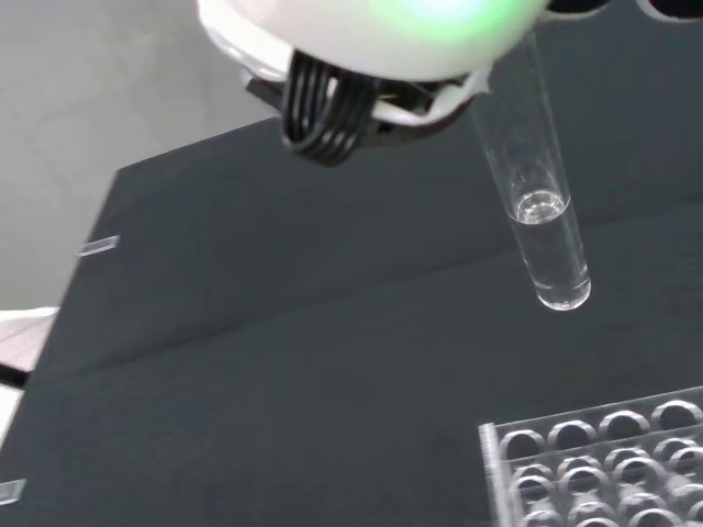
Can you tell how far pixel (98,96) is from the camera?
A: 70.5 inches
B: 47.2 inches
B: 47.2 inches
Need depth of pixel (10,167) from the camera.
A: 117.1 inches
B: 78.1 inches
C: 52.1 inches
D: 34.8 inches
C: 52.1 inches
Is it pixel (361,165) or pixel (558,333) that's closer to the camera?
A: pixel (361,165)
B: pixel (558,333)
B: pixel (558,333)
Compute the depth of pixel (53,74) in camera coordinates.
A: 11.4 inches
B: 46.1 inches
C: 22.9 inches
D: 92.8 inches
B: 46.1 inches
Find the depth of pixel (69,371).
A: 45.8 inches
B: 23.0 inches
B: 23.0 inches
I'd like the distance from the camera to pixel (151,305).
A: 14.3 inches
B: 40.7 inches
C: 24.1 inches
C: 24.1 inches
